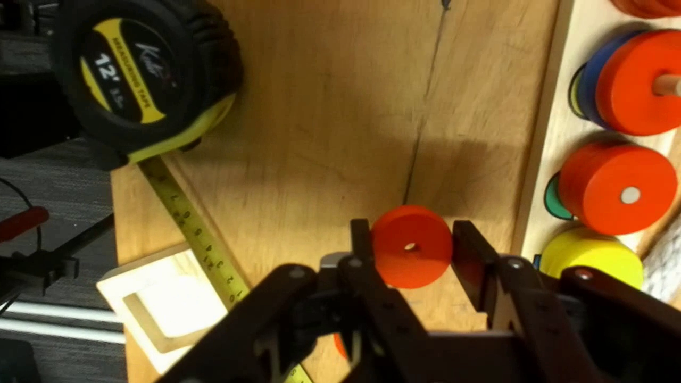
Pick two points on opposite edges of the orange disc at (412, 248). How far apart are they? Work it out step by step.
Actual size ≈ 3.6 cm
Edges: (406, 205), (419, 288)
Apparent size = √((419 - 406)² + (288 - 205)²) = 84 px
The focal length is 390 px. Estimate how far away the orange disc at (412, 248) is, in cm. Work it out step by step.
Depth = focal length · actual size / apparent size = 390 · 3.6 / 84 = 16.7 cm
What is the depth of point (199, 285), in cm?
20.3
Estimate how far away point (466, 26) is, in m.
0.160
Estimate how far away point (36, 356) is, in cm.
121.9
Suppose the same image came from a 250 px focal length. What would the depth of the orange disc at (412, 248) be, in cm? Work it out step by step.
Depth = focal length · actual size / apparent size = 250 · 3.6 / 84 = 10.7 cm
